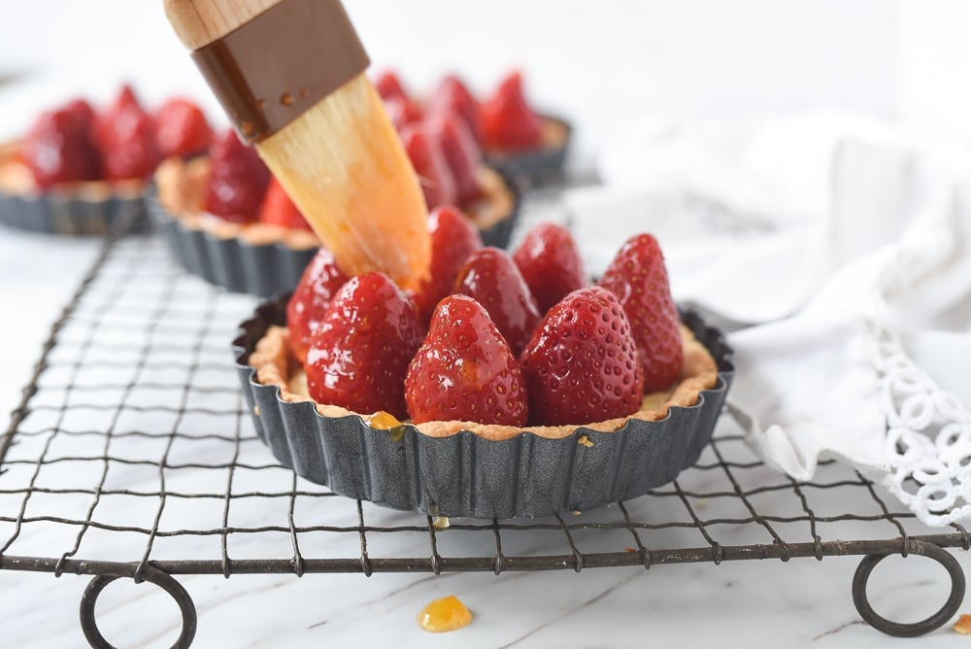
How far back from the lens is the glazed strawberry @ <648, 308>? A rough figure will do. 35 centimetres.
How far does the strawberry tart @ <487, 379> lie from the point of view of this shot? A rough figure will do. 31 centimetres.
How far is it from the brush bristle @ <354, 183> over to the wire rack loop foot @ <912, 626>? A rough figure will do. 16 centimetres.
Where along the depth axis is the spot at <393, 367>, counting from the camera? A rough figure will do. 33 centimetres.
